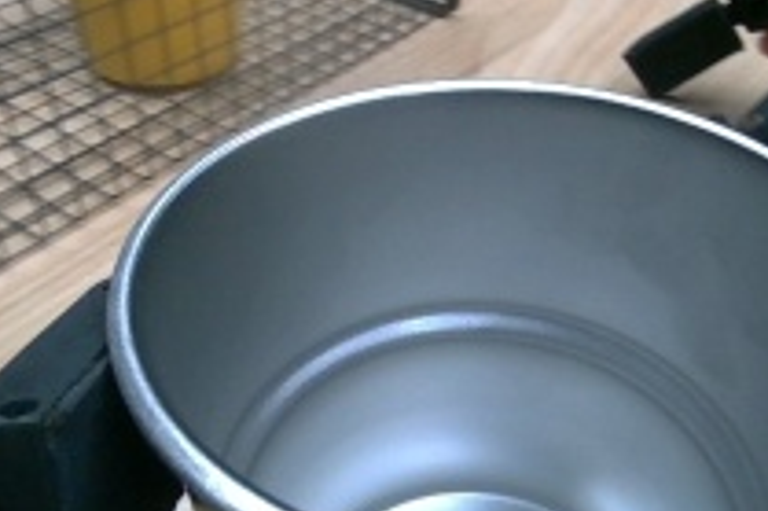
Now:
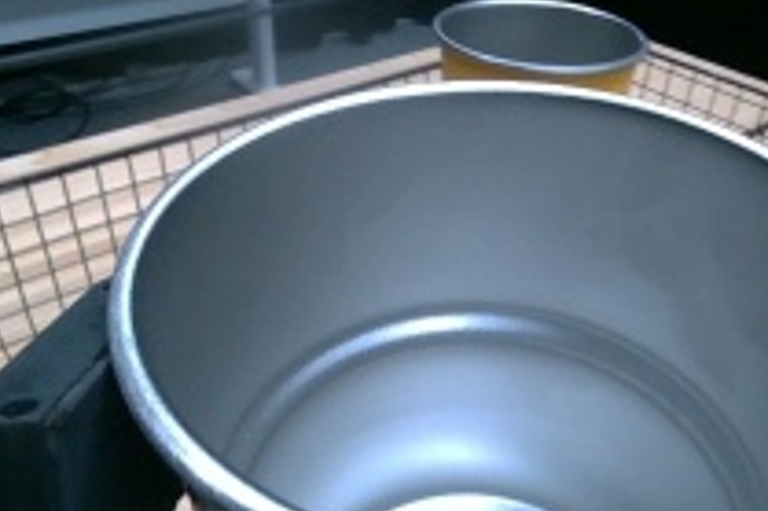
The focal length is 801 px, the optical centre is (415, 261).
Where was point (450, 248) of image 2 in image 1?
moved
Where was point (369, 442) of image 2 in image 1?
moved
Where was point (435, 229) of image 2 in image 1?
moved
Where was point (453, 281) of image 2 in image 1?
moved
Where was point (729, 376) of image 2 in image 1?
moved
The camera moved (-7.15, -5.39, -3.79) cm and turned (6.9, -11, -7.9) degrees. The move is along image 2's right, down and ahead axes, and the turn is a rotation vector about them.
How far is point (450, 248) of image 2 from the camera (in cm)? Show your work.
In image 1: it moved, so can't triangulate
Depth by eye ~ 11.3 cm
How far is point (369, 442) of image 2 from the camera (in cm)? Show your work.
In image 1: it moved, so can't triangulate
Depth by eye ~ 12.8 cm
